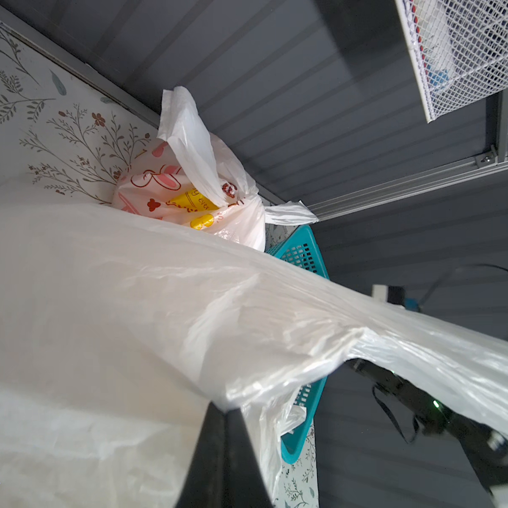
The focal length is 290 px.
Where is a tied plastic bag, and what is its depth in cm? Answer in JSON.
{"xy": [175, 187], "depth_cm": 35.4}
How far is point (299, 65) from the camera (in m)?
0.416
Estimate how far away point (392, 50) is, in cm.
39.1
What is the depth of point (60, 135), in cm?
35.6
